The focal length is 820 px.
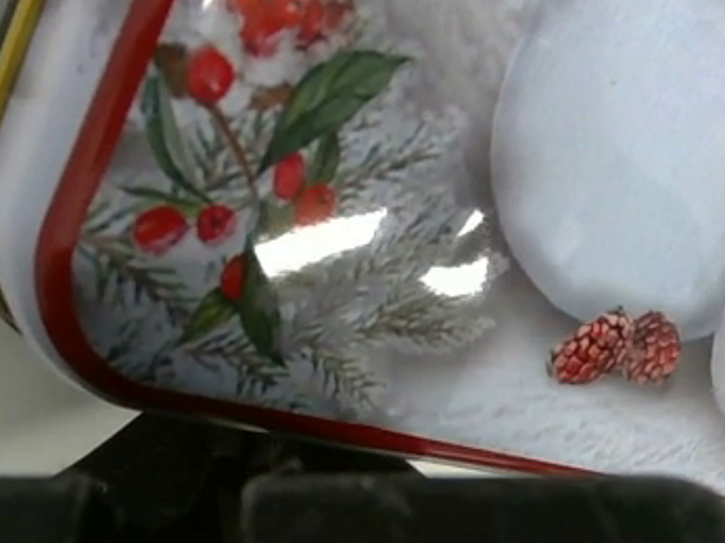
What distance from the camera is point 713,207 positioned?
0.278ft

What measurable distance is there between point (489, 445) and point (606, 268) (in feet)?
0.07

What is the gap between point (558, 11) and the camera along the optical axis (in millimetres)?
65

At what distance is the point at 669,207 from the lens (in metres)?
0.08

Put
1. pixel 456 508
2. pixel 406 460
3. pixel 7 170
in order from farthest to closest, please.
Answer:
pixel 406 460 → pixel 7 170 → pixel 456 508

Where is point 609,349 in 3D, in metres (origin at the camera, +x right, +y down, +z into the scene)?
(0.025, 0.008, 0.085)

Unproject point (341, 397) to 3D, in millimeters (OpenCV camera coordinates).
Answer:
(-2, 11, 71)

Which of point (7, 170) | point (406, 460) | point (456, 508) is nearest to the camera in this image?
point (456, 508)

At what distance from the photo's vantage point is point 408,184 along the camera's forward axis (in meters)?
0.07

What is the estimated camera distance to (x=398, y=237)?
0.219 feet

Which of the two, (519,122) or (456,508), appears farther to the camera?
(519,122)

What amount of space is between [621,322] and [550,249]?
15 mm

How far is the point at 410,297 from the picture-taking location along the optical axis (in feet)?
0.23

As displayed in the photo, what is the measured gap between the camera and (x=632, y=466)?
9.6 centimetres

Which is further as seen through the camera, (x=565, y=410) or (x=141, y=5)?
(x=565, y=410)

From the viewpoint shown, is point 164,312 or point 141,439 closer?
point 164,312

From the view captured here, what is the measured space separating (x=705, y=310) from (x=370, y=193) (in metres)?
0.05

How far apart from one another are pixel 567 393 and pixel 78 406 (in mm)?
88

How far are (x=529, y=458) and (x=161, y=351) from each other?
0.04 m

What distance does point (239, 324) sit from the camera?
6.2 cm

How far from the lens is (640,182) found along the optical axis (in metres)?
0.08

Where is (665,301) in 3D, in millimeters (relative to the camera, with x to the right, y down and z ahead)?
(31, 3, 87)
